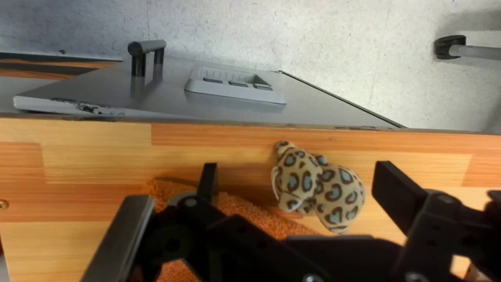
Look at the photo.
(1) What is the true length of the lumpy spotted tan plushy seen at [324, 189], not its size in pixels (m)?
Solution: 0.063m
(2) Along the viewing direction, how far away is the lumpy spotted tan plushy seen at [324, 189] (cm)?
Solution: 18.7cm
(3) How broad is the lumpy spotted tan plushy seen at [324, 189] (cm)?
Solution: 4.3cm
